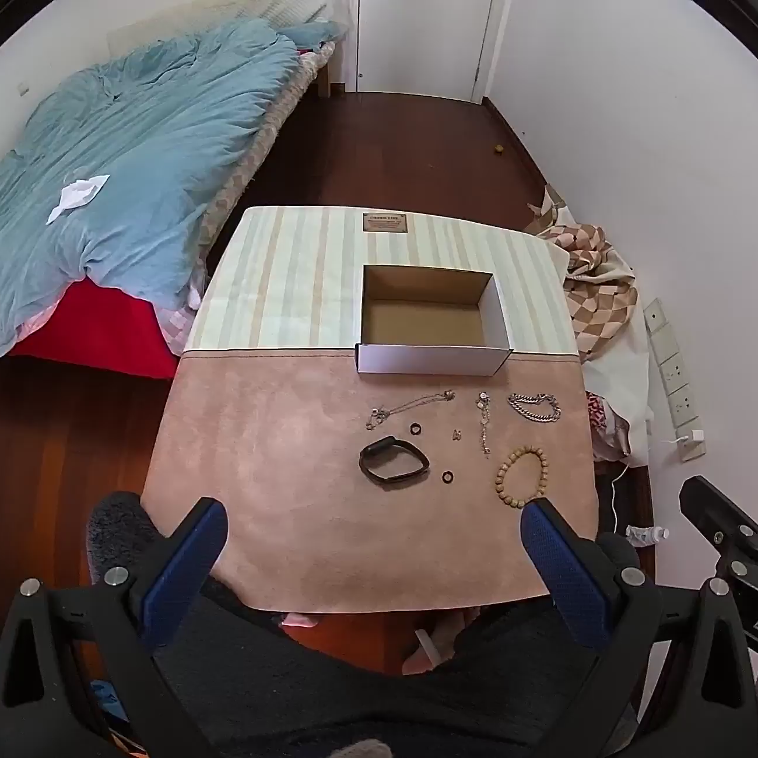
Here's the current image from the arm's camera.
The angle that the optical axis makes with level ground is 64 degrees.
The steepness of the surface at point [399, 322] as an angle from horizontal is 2 degrees.
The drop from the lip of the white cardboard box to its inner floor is 6.7cm.
